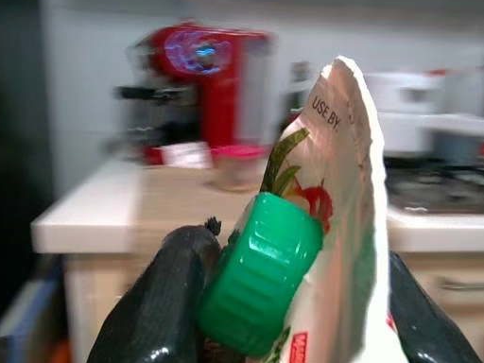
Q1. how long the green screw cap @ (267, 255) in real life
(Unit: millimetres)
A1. 28 mm or so.

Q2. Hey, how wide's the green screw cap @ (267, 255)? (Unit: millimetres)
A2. 15 mm, roughly.

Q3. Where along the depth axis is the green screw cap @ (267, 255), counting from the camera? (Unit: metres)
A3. The camera is 0.066 m from the green screw cap @ (267, 255).

